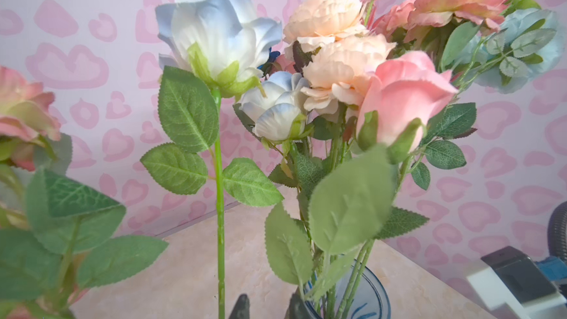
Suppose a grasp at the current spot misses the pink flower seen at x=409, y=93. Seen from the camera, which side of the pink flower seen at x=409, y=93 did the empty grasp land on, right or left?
left

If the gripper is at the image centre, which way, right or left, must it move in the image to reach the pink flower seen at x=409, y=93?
right

